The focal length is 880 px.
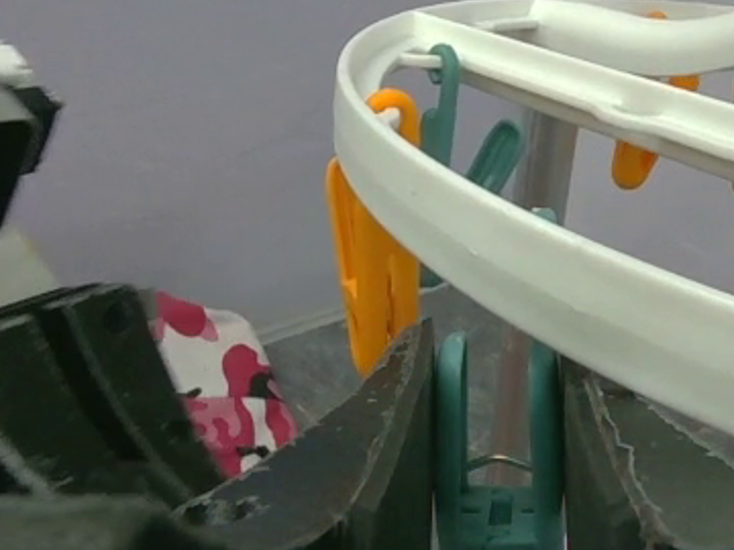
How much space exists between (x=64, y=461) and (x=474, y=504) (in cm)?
11.3

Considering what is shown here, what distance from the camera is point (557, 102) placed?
0.207 m

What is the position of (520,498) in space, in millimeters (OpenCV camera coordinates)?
(23, 33, 129)

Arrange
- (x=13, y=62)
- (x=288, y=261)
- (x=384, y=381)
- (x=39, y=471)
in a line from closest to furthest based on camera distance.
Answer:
(x=384, y=381) < (x=39, y=471) < (x=13, y=62) < (x=288, y=261)

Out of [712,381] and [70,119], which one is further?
[70,119]

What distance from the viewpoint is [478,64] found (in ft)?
0.726

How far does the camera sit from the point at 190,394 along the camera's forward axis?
2.328 feet

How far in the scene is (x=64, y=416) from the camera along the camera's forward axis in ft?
0.703

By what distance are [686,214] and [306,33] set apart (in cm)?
38.0

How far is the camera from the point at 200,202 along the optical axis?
801mm

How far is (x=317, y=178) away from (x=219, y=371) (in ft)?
0.716

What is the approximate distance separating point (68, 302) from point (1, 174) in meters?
0.034

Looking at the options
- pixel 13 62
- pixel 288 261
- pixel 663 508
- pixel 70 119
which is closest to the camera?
pixel 663 508

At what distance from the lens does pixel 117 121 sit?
2.390 feet

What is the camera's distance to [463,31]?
0.228 metres

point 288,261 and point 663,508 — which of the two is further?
point 288,261

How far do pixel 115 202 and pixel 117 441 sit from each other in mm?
576

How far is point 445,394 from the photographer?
12.8 cm

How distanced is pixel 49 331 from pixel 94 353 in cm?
1.1

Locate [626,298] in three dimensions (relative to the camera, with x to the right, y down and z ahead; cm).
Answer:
(3.6, 0.3, 11.9)

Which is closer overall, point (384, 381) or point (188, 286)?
point (384, 381)

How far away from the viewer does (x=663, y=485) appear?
78 mm

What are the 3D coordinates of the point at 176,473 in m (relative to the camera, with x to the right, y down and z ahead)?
(-0.044, 0.047, 0.220)
